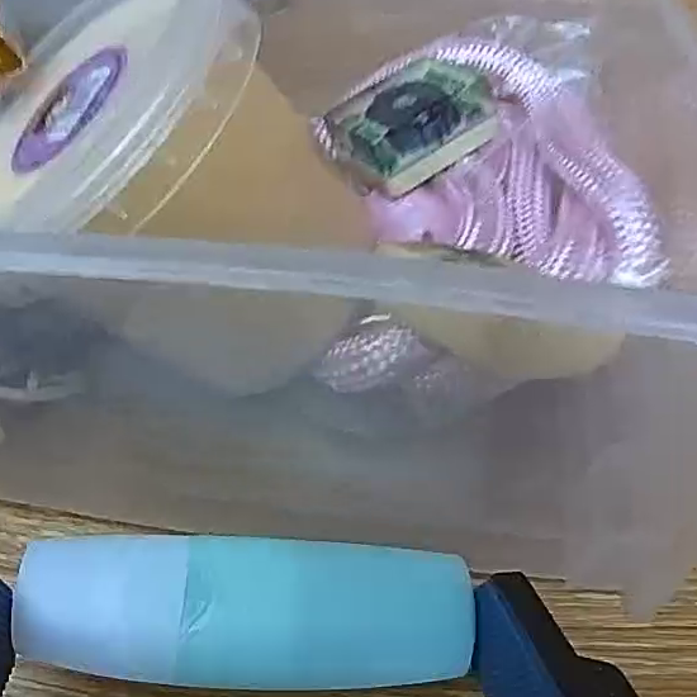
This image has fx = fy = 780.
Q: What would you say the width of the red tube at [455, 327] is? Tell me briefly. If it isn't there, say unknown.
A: unknown
